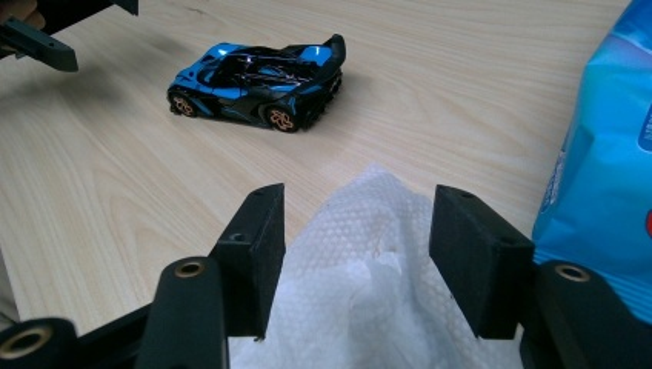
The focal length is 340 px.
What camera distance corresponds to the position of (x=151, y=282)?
0.170 meters

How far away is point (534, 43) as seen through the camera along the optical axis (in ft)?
0.756

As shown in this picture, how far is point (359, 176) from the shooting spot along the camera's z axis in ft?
0.614

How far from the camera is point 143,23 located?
1.379 feet

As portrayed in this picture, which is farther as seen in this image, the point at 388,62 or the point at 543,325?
the point at 388,62

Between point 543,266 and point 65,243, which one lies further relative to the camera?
point 65,243

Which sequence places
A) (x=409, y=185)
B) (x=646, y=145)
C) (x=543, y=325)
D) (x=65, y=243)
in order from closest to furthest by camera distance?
(x=543, y=325)
(x=646, y=145)
(x=409, y=185)
(x=65, y=243)

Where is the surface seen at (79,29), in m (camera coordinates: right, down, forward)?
(-0.341, -0.214, 0.459)

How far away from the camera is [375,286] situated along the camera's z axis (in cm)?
13.8

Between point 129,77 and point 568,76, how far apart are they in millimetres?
365

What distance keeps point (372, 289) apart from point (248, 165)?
0.115 metres

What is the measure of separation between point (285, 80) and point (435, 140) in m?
0.102

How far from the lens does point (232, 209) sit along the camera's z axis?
190 millimetres

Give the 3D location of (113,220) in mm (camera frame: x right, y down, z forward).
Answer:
(-130, 22, 204)

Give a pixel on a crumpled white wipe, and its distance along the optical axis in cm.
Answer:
(362, 223), 15.4 cm

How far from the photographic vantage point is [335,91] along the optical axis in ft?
0.769

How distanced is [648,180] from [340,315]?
105 millimetres

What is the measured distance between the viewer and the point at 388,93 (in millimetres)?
229
